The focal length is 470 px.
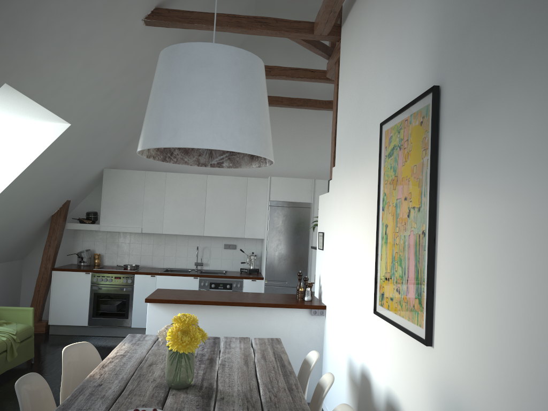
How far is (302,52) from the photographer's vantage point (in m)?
7.72

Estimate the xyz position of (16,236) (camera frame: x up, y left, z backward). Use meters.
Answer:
(-0.40, 3.36, -6.18)

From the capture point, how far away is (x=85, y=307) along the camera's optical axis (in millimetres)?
6527

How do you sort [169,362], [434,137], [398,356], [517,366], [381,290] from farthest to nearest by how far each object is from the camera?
[381,290] > [398,356] > [169,362] > [434,137] > [517,366]

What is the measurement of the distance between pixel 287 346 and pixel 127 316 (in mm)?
3023

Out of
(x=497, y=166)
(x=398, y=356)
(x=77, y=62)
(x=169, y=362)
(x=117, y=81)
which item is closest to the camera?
(x=497, y=166)

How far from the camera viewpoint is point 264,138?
229 cm

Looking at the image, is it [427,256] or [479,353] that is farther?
[427,256]

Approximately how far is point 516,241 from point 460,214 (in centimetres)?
40

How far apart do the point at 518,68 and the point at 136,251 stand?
6.58 meters

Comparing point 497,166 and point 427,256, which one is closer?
point 497,166

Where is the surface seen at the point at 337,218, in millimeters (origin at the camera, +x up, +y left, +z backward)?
(-111, -565, -4191)

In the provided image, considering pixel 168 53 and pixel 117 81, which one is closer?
pixel 168 53

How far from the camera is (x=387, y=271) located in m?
2.70

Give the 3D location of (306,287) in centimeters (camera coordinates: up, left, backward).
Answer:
(-83, -33, -482)

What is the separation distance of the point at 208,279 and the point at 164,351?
3.61 metres

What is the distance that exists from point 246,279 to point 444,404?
4.89 metres

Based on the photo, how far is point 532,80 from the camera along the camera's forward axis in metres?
1.50

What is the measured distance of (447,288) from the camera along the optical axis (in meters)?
2.00

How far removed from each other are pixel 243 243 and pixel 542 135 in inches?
246

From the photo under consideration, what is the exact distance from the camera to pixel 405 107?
2532 millimetres

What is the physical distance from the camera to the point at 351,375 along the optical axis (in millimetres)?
3450

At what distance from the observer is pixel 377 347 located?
2885 millimetres
